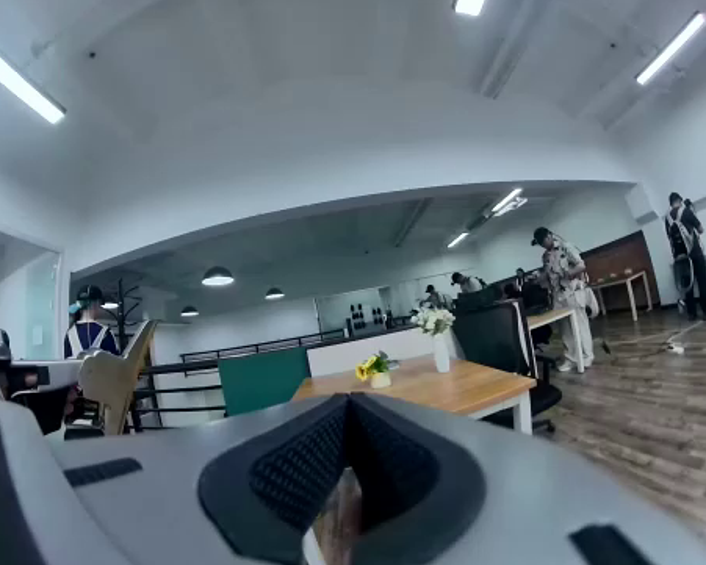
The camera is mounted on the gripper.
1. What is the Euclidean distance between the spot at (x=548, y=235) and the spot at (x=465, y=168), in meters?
About 1.31 m.
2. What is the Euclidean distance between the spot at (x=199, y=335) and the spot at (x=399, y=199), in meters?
About 7.00 m.
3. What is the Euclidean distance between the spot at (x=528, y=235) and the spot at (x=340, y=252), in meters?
About 4.96 m.
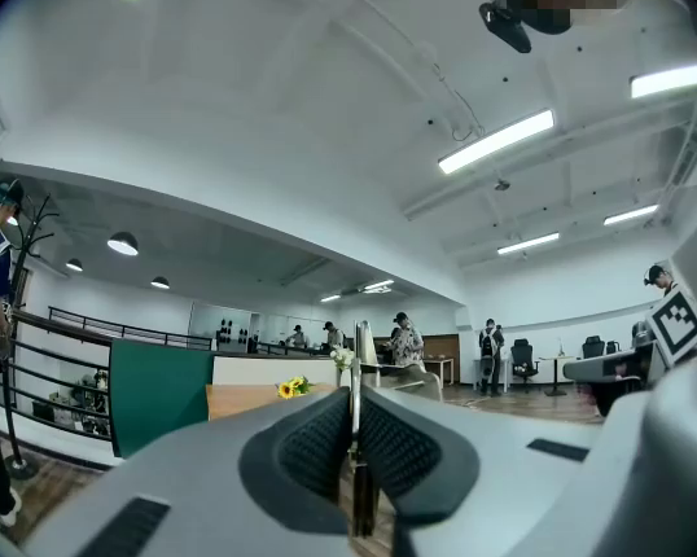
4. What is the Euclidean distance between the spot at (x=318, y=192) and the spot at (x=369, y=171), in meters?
About 1.14 m.
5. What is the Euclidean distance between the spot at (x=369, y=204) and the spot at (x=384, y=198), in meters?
About 0.45 m.
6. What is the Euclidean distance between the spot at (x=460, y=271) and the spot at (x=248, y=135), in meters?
About 5.26 m.
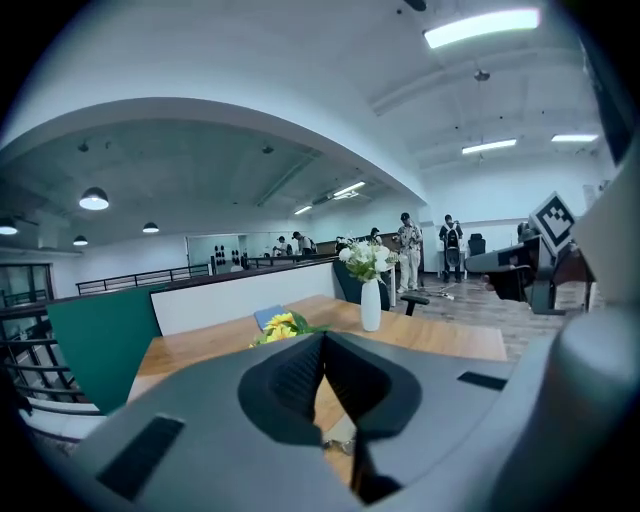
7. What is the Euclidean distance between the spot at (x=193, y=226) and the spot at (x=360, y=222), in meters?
About 5.86 m.
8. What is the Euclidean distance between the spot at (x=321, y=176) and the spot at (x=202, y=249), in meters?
About 4.68 m.
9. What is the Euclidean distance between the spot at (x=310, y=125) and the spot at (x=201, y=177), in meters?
About 4.23 m.
